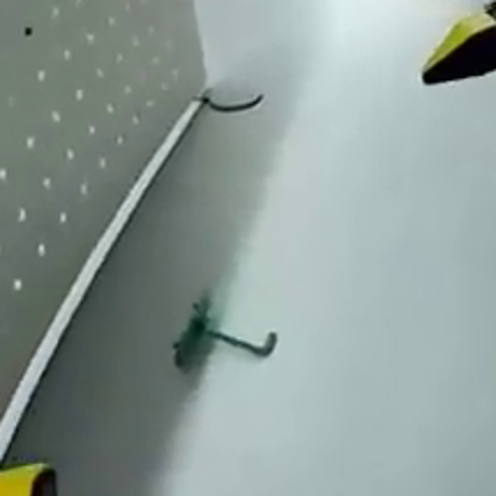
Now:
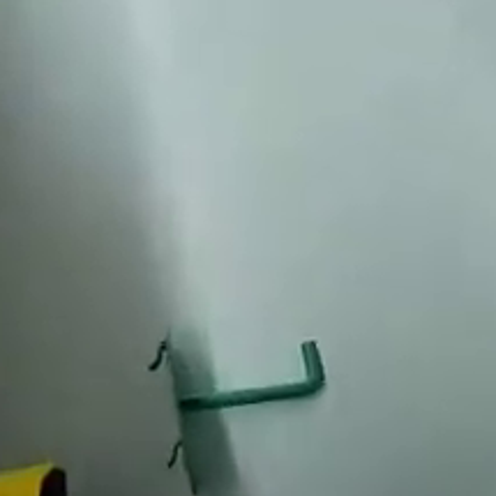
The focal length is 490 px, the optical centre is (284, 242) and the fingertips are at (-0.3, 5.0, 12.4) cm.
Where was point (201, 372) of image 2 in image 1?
[216, 319]
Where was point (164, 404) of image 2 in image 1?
[190, 323]
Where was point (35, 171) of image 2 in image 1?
[190, 217]
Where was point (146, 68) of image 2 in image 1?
[275, 191]
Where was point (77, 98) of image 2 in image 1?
[231, 193]
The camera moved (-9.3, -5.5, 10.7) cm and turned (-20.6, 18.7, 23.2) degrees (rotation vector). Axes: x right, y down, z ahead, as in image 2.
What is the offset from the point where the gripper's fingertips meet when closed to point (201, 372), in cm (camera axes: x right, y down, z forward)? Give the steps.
Same point in image 1: (216, 319)
Lens distortion: small
Corrected for the turn = (216, 319) rotated by (20.6, -18.7, -23.2) degrees = (46, 201)
Shift in y = 201 - 372 = -171 px
Pixels from centre = 201 - 242 = -41 px
Depth = (focal length * move down - pixels from centre * move ahead) / shift = (490 * (-5.5) - (-41) * 10.7) / (-171) = (-2695 - (-438.7)) / (-171) = -2256.3 / (-171) = 13.2 cm
Right of the camera = (x - centre x) * depth / focal length = (201 - 284) * 13.2 / 490 = -2.2 cm
Down from the camera = (y - centre y) * depth / focal length = (372 - 242) * 13.2 / 490 = 3.5 cm
Offset = (right, down, depth) - fingertips = (-2.2, 3.5, 13.2) - (-0.3, 5.0, 12.4) = (-1.9, -1.5, 0.8) cm
If I closed now, would that point be between the fingertips? maybe
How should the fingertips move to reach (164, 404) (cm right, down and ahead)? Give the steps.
Same point in image 1: (190, 323)
Lens distortion: noticeable, but triangulation still works here
Corrected for the turn = (190, 323) rotated by (20.6, -18.7, -23.2) degrees = (20, 217)
Shift in y = 217 - 404 = -187 px
Pixels from centre = 217 - 242 = -25 px
Depth = (focal length * move down - pixels from centre * move ahead) / shift = (490 * (-5.5) - (-25) * 10.7) / (-187) = (-2695 - (-267.5)) / (-187) = -2427.5 / (-187) = 13.0 cm
Right of the camera: about -3.4 cm
Down from the camera: about 4.5 cm
Offset = (right, down, depth) - fingertips = (-3.4, 4.5, 13.0) - (-0.3, 5.0, 12.4) = (-3.1, -0.5, 0.6) cm
If I closed now, would that point be between the fingertips? maybe
